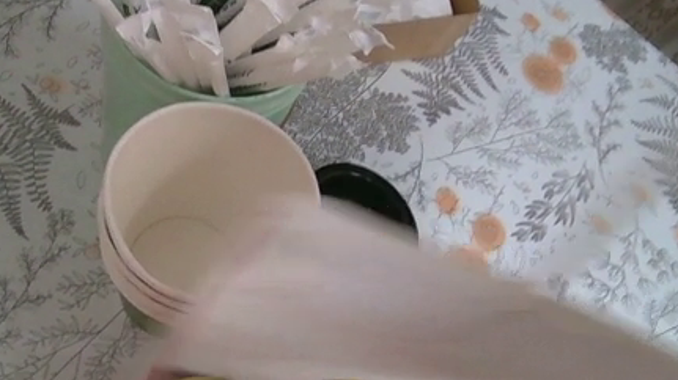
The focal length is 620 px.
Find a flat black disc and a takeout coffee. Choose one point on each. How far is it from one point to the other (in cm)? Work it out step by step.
Flat black disc: pixel (368, 190), depth ≈ 41.9 cm
Takeout coffee: pixel (200, 200), depth ≈ 33.5 cm
Gap across the image ≈ 10.6 cm
Depth gap = 41.9 - 33.5 = 8.4 cm
Total distance = √(gap across the image² + depth gap²) = √(10.6² + 8.4²) = 13.5 cm
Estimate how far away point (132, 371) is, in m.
0.361
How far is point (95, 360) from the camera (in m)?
0.358
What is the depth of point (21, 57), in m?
0.425
